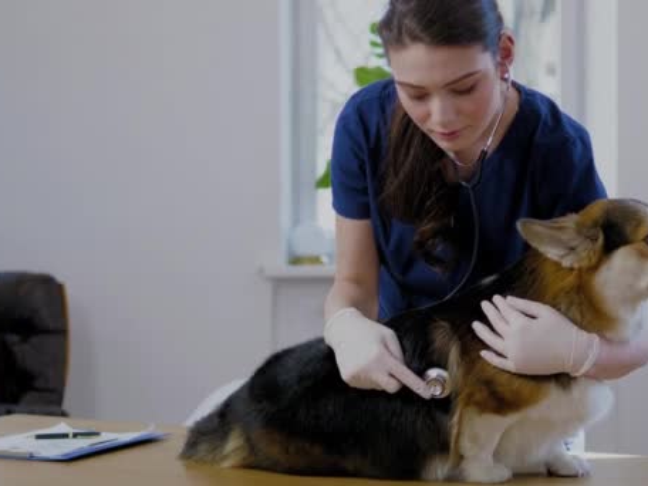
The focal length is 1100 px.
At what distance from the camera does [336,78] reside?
4133 mm

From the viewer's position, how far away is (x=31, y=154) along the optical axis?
4.34 metres

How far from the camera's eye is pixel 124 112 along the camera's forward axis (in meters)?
4.17

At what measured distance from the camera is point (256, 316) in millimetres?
3982

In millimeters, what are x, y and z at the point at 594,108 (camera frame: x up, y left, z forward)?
(435, -877, 3544)

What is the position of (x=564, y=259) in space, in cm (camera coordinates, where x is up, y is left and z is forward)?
(-2, -31, 139)

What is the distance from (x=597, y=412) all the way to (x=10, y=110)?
346 centimetres

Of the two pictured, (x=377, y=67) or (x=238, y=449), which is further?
(x=377, y=67)

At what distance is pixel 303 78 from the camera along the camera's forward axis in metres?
4.14

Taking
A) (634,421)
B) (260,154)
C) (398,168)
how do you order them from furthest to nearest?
(260,154) > (634,421) > (398,168)

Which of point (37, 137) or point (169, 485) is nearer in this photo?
point (169, 485)

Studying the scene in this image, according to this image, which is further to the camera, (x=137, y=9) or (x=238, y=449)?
(x=137, y=9)

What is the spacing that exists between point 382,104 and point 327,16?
7.76ft

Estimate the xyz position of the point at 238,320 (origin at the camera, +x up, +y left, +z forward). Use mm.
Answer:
(-282, 313, 4005)

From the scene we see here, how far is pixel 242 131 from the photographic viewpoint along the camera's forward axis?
157 inches

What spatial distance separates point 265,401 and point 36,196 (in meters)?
3.02

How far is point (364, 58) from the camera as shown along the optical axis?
4.10 m

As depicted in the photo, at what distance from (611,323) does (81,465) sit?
79 cm

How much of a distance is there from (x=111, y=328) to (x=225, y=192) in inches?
27.5

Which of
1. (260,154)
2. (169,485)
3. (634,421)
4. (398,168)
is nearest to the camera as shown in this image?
(169,485)

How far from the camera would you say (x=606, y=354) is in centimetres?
138

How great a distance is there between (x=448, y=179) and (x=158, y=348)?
2.56m

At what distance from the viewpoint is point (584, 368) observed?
1.36m
